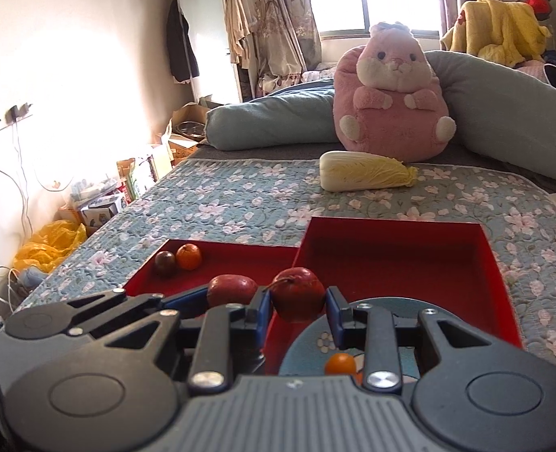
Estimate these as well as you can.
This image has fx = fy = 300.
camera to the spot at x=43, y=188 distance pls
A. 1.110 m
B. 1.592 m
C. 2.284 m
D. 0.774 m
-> A
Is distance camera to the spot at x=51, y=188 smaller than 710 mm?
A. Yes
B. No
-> B
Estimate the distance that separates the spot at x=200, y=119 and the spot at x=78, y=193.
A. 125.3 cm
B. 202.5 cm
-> A
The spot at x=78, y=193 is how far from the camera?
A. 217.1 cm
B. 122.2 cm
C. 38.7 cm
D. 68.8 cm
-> B
